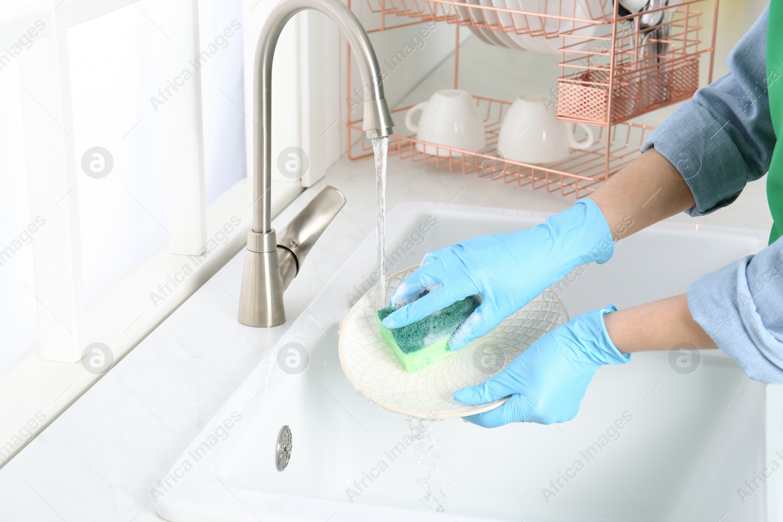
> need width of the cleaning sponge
5.7 cm
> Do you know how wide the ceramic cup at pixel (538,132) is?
11.1 cm
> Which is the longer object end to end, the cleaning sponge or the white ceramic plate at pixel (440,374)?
the white ceramic plate
